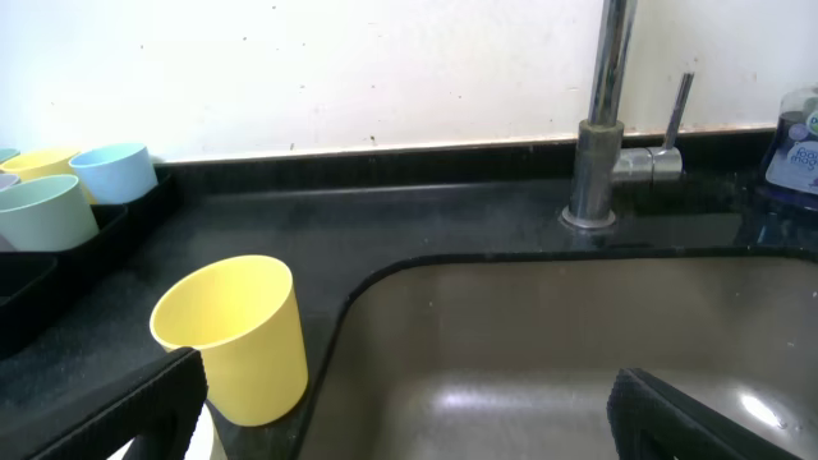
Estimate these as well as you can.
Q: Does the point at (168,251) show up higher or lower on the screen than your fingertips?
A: Higher
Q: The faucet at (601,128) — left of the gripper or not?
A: No
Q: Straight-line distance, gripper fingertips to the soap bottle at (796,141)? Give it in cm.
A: Around 44.2 centimetres
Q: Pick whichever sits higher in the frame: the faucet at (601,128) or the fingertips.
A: The faucet at (601,128)
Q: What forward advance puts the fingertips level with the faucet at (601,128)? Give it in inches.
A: Around 11.2 inches
